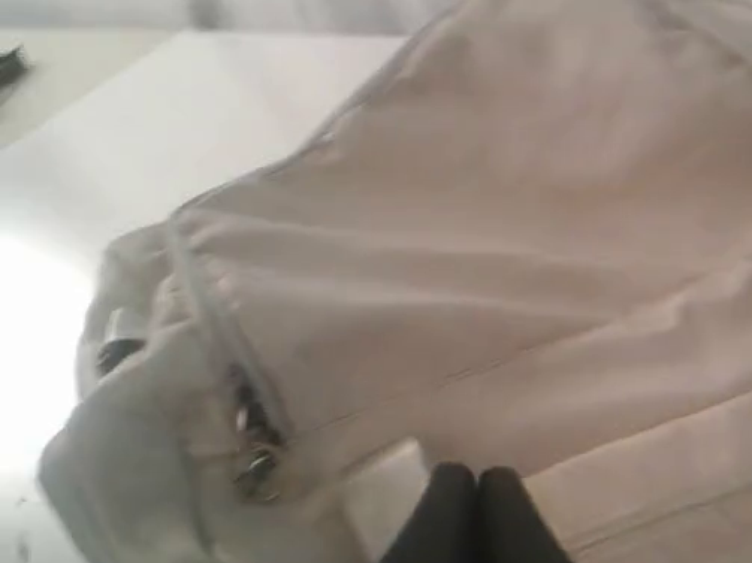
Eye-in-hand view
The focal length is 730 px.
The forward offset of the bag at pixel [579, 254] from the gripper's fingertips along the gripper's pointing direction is 28.1 cm.
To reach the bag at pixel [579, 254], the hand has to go right.
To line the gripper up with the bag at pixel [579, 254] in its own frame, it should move 5.9 cm right and 3.0 cm down.
